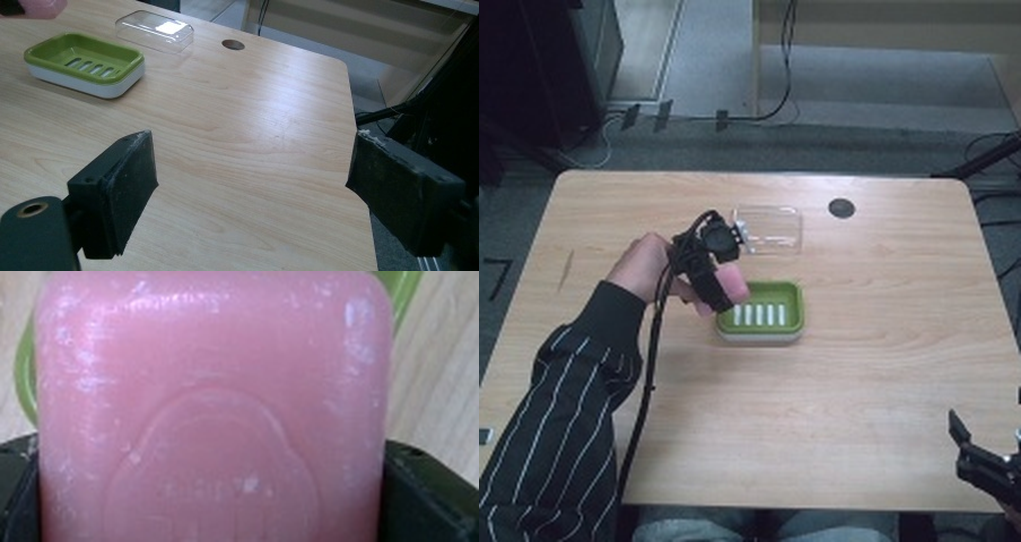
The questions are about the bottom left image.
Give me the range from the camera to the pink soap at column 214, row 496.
0.072 m

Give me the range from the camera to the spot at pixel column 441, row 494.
0.077 m

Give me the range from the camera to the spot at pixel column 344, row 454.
0.076 m

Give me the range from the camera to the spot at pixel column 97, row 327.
0.070 m

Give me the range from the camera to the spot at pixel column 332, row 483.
0.076 m

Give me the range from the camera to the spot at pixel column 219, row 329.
0.073 m

